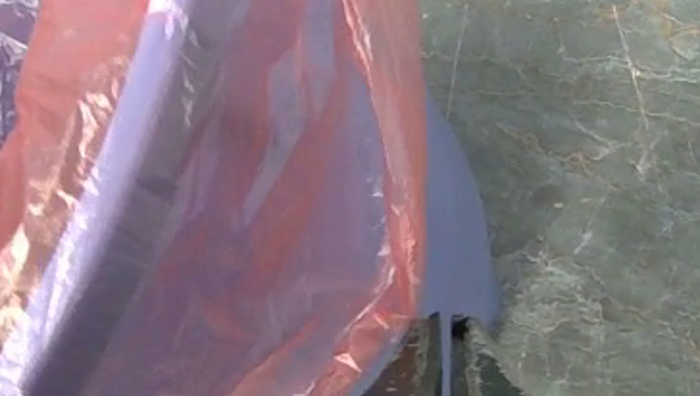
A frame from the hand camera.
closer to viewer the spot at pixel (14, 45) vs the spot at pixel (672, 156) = The spot at pixel (14, 45).
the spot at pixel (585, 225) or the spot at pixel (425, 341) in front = The spot at pixel (425, 341).
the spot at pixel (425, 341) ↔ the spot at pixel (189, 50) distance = 2 inches.
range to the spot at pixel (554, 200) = 14 inches.
